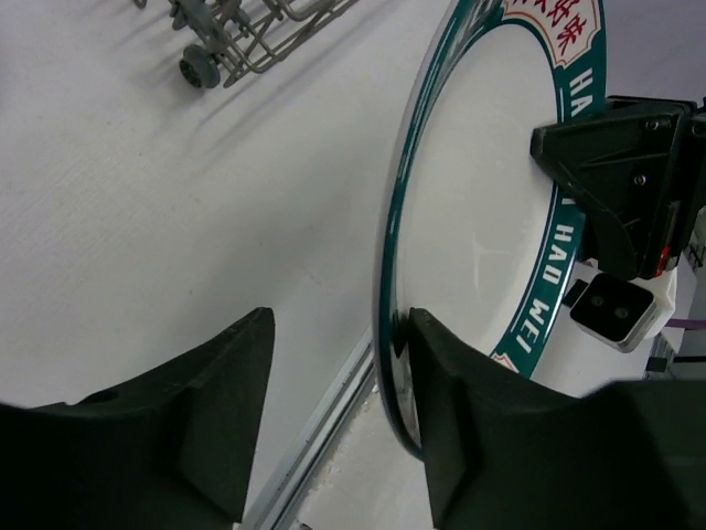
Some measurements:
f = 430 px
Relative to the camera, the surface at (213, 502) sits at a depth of 90 mm.
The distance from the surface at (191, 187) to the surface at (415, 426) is 300 mm.
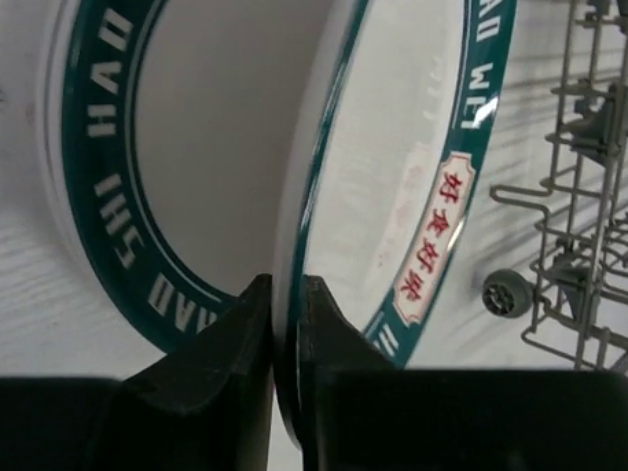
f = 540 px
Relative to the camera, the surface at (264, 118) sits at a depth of 202 mm.
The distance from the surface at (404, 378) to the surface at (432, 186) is 227 mm.
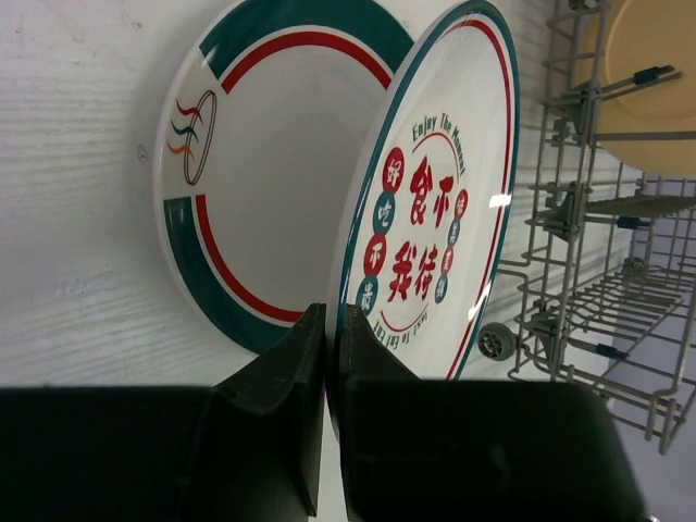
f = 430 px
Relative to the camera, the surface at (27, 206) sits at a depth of 153 mm.
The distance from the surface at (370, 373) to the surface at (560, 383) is 53 mm.
